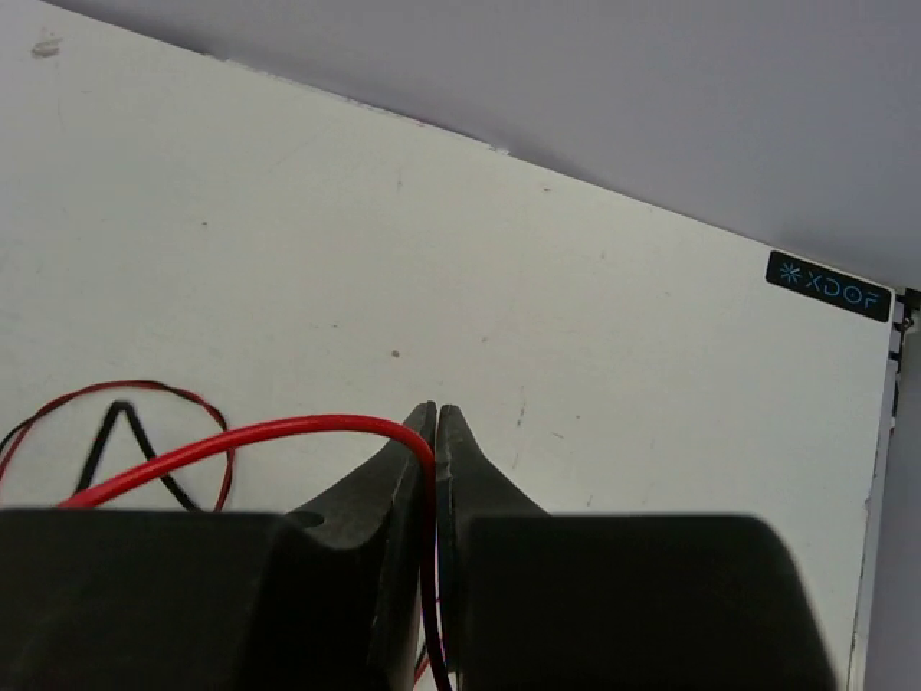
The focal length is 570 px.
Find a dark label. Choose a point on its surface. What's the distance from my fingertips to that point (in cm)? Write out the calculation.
Where the fingertips would meet: at (437, 416), depth ≈ 14.9 cm
Dark label: at (795, 274), depth ≈ 49.8 cm
Forward = object depth - fingertip depth = 49.8 - 14.9 = 34.9 cm
Right of the fingertips ≈ 30.4 cm
Down from the fingertips ≈ -8.8 cm
Total distance = sqrt(forward^2 + right^2 + down^2) = sqrt(34.9^2 + 30.4^2 + (-8.8)^2) = 47.1 cm
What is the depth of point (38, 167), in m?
0.505
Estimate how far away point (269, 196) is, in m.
0.503
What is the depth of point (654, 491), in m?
0.433
